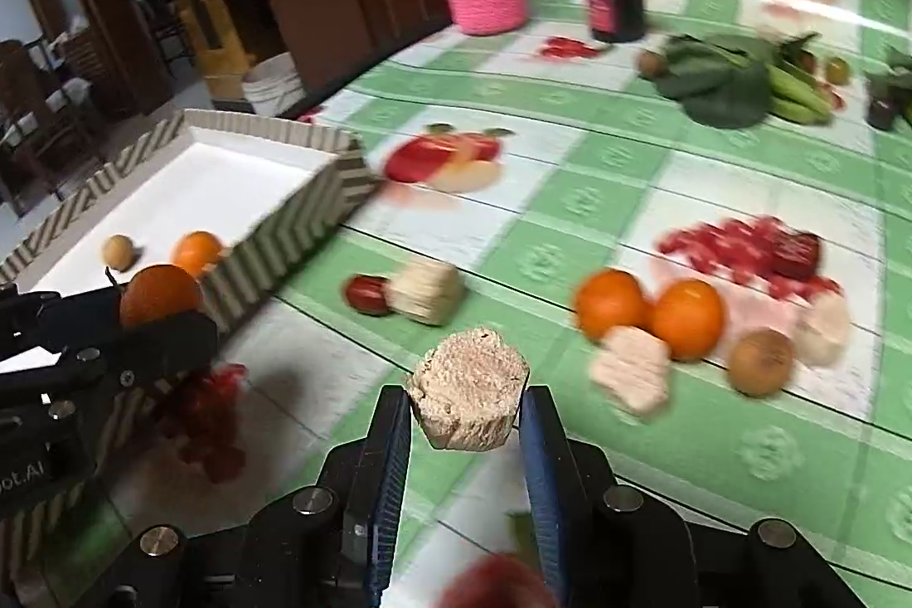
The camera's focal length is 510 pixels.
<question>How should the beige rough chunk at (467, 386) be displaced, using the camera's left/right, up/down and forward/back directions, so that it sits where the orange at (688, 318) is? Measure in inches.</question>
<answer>Right by 3.3 inches; up by 0.4 inches; forward by 2.4 inches.</answer>
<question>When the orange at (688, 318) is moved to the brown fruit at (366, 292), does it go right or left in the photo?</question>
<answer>Left.</answer>
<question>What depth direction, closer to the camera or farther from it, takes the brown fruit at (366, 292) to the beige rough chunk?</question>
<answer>Closer.</answer>
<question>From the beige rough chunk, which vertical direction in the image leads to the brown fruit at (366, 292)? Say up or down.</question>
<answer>Up.</answer>
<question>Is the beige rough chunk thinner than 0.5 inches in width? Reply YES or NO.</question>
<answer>NO.</answer>
